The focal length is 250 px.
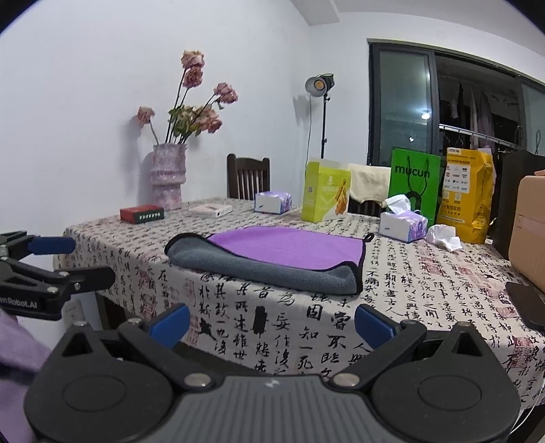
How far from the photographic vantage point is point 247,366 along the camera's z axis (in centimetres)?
34.3

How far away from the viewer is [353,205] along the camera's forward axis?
1711 millimetres

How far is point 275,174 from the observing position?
6.097ft

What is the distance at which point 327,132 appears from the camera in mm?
2174

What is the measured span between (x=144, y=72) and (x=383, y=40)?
2311mm

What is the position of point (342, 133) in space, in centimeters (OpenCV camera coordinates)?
(63.4, -102.9, 212.5)

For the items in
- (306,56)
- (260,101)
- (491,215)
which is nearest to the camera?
(491,215)

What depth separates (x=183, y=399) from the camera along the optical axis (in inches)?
1.82

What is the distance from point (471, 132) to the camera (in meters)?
2.248

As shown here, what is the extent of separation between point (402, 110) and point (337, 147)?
2.568ft

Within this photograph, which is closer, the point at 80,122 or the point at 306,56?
the point at 80,122

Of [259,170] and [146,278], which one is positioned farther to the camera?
[259,170]

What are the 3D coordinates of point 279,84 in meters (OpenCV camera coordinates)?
(0.037, -1.232, 1.662)

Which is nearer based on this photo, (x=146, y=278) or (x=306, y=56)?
(x=146, y=278)

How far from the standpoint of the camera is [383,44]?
1.754m

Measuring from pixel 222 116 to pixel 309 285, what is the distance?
1.192 meters

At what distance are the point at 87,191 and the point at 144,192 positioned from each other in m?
0.251

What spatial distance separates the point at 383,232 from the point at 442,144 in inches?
94.90

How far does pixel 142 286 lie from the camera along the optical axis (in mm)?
427

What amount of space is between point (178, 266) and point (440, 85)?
3.962m

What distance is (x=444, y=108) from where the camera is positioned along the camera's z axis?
2.526m

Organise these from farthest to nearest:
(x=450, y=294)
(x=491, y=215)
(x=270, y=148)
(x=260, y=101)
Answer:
(x=270, y=148), (x=260, y=101), (x=491, y=215), (x=450, y=294)

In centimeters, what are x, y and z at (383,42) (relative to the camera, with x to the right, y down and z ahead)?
(108.2, -200.7, 171.9)
